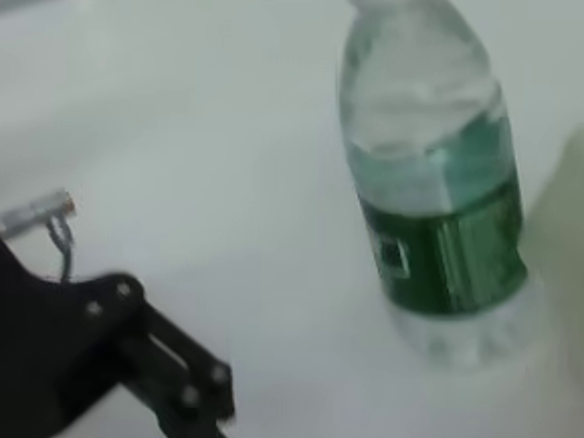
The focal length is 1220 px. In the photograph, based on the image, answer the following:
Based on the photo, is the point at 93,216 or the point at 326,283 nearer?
the point at 326,283

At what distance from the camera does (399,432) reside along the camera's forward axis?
459 millimetres

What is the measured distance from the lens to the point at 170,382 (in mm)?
347

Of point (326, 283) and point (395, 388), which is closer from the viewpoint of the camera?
point (395, 388)

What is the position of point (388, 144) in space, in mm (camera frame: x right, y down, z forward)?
(33, -25, 415)

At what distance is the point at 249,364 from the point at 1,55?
34.9 centimetres

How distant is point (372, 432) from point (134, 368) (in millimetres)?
136

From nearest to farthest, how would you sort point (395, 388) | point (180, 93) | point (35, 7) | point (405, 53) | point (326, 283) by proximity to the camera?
point (405, 53)
point (395, 388)
point (326, 283)
point (180, 93)
point (35, 7)

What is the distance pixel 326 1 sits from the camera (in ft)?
2.394

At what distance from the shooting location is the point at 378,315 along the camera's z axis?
50.9 cm

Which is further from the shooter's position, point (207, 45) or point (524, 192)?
point (207, 45)

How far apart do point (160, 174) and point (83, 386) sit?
0.935 feet

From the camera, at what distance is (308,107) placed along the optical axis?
643 millimetres

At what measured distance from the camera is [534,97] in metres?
0.603

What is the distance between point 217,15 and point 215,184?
175 millimetres

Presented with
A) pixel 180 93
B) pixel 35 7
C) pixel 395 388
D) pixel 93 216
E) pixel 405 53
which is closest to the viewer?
pixel 405 53

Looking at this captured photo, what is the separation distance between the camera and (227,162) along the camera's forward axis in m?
0.620

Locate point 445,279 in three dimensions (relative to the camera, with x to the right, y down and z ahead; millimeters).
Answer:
(55, 22, 442)

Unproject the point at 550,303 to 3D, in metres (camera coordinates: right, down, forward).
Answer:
(0.104, 0.034, 0.490)

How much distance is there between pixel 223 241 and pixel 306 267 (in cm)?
4.8

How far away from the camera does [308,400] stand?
0.482 meters

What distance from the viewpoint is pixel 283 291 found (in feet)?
1.751

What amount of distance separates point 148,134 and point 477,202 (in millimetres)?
276
